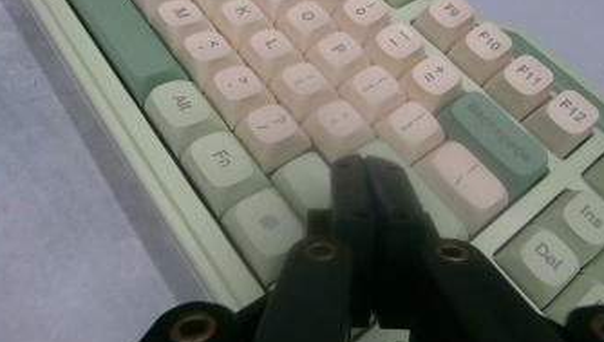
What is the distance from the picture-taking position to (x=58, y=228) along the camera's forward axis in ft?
0.419

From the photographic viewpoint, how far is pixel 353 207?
8.1 centimetres

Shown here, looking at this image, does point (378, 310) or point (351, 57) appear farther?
point (351, 57)

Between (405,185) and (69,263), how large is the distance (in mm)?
103

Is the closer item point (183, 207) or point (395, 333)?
point (395, 333)

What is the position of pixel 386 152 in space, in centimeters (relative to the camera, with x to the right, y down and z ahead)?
(2.6, -0.5, 11.8)

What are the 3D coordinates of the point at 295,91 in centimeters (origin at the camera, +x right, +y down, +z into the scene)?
(-0.2, -2.5, 12.7)

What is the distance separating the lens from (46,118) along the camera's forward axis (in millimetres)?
148

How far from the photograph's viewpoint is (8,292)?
0.117 meters

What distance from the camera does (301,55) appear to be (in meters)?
0.137

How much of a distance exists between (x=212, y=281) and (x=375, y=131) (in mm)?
67

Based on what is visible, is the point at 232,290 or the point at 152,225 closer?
the point at 232,290

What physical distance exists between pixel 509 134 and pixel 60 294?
143 mm

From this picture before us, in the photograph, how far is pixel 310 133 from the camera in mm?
123

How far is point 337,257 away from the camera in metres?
0.070

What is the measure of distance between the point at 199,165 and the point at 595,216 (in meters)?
0.114

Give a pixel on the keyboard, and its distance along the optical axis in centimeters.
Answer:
[310, 44], 14.1 centimeters

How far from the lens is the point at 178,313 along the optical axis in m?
0.063
